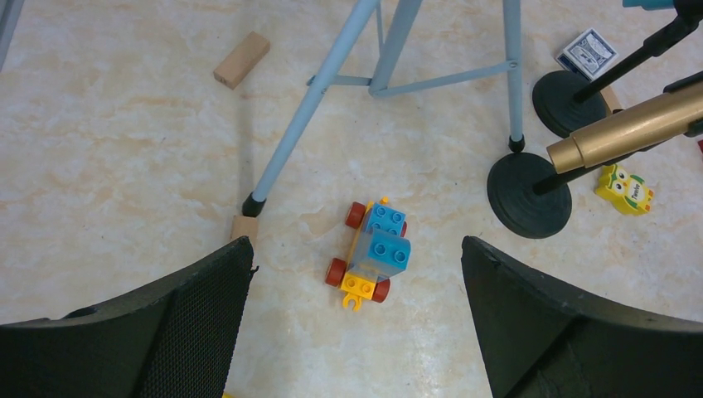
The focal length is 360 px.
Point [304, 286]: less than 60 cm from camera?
yes
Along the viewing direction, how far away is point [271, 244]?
Along the camera's viewing axis, point [271, 244] is 36.6 cm out.
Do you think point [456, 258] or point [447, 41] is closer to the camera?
Comparing point [456, 258] with point [447, 41], the nearer to the camera is point [456, 258].
